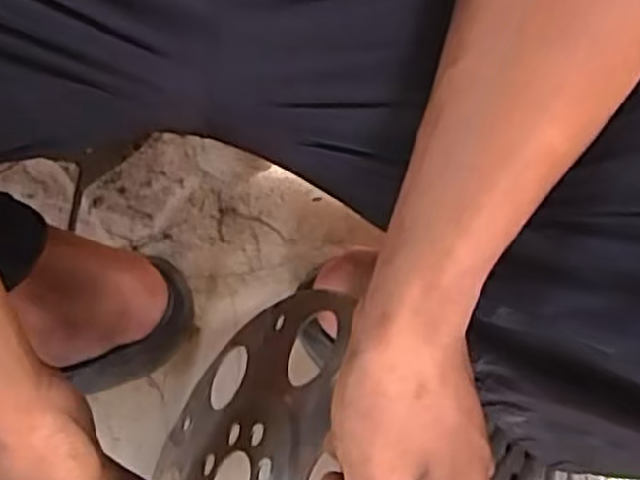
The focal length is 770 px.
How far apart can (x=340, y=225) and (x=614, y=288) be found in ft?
1.231

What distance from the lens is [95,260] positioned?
50.4cm

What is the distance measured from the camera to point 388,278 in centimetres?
31.6

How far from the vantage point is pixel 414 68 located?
1.195ft

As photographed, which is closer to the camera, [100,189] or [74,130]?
[74,130]

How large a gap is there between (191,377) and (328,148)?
0.280 m

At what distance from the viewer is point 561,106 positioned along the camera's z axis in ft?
0.982

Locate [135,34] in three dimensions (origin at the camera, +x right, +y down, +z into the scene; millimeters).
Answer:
(-86, -93, 364)

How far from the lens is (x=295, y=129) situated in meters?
0.385

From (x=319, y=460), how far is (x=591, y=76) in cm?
21.6

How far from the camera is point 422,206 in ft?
1.025

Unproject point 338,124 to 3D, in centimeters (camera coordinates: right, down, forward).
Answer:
(0.8, -5.4, 38.0)

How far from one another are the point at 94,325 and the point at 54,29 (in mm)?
218

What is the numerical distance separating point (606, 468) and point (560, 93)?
26.7 centimetres

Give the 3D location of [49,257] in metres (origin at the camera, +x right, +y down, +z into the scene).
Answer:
(-0.171, 0.012, 0.479)

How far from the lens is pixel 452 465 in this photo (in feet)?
1.002

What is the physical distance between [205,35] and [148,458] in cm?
33.8

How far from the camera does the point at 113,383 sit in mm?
566

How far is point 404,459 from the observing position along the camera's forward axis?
297 millimetres
